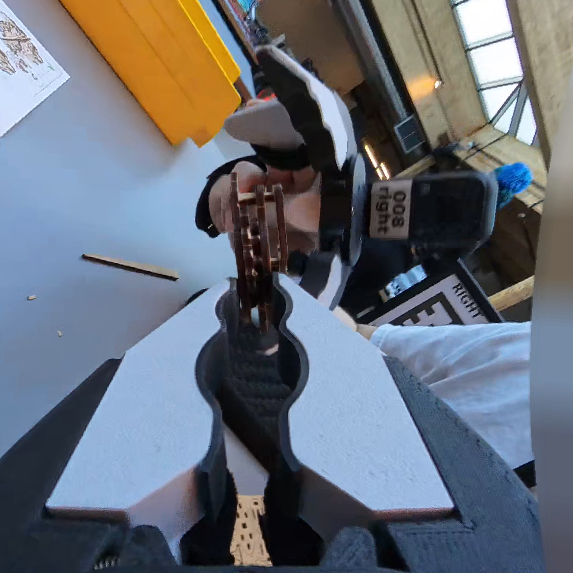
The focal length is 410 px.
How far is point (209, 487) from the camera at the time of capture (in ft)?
0.226

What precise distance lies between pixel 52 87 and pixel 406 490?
14.83 inches

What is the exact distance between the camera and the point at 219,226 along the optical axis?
0.948 feet

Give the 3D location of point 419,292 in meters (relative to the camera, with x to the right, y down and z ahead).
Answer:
(0.314, 0.022, 1.003)

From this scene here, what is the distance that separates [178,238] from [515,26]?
15.669ft

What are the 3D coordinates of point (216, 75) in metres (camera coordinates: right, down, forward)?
(-0.079, -0.228, 0.461)

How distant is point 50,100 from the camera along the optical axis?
30.6 cm

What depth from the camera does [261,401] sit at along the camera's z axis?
325 mm

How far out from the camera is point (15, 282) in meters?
0.190

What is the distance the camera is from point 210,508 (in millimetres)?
73

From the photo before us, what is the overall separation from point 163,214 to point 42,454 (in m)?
0.342

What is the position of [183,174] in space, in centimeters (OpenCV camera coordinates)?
(-12.7, -13.2, 49.4)

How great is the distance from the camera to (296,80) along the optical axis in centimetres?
17.4

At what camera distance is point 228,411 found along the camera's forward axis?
292 millimetres

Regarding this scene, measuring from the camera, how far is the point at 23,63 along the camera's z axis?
300 millimetres
